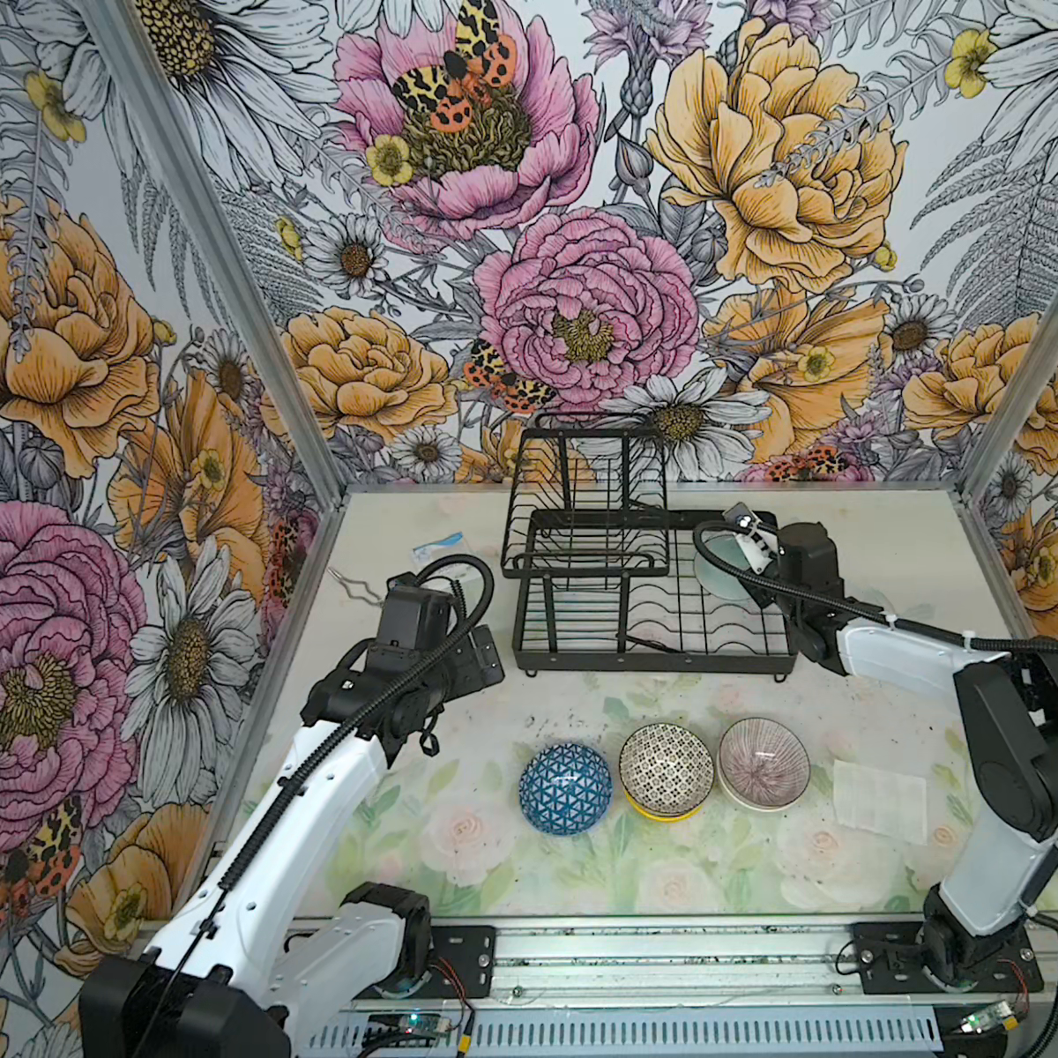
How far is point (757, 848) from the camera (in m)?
0.836
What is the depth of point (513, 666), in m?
0.971
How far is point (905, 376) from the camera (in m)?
1.103
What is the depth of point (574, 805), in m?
0.861
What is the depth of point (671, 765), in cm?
87.1
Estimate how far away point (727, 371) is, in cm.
109.4
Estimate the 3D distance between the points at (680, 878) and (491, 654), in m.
0.362
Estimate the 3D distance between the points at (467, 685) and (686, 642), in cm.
38.7
